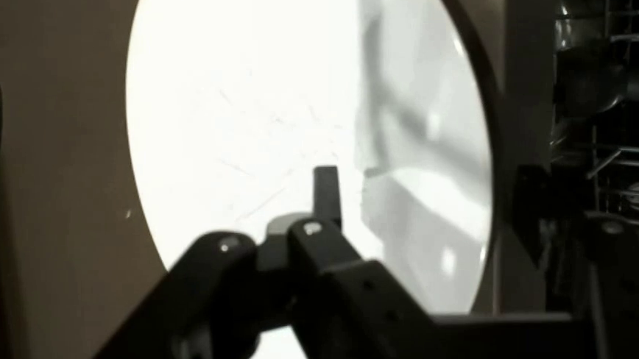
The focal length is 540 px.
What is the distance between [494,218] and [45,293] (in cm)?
44.7

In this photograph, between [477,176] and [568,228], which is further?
[477,176]

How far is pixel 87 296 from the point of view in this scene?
0.418 metres

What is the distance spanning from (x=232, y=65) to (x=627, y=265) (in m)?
0.165

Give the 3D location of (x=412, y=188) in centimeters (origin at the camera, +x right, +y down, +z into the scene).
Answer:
(3.0, 0.3, 17.3)

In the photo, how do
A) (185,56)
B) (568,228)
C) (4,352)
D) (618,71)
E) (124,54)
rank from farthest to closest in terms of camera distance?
(4,352), (618,71), (124,54), (185,56), (568,228)

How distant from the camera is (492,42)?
15.4 cm

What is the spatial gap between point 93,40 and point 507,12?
26.8cm

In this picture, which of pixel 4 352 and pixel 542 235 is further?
pixel 4 352

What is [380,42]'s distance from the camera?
0.169 m

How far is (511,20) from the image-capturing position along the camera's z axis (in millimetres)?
153

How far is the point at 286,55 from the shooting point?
0.659ft

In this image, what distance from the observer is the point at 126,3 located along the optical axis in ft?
0.969

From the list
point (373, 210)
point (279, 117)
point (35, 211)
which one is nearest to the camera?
point (373, 210)

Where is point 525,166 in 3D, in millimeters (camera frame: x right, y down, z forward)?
(62, -4, 162)

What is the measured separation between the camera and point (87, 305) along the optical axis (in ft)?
1.384

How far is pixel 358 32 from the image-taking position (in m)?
0.174

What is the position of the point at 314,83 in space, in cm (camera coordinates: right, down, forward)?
(-0.2, -3.5, 19.4)

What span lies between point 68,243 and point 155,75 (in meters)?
0.228

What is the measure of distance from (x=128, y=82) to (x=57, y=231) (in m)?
0.218

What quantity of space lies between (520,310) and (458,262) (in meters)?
0.037

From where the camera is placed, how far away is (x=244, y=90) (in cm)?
22.1

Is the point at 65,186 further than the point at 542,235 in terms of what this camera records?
Yes
